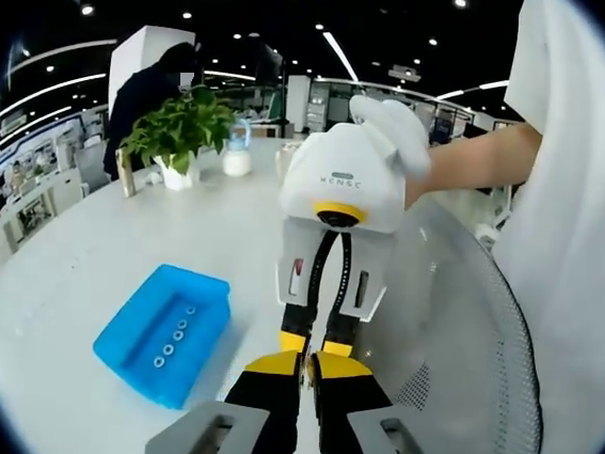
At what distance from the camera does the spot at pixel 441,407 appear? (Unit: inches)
5.2 in.
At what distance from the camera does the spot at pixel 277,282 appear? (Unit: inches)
6.5 in.
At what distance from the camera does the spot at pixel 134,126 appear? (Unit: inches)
20.9 in.
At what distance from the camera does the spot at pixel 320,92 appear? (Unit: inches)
181.5 in.
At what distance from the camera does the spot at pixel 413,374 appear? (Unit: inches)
7.9 in.
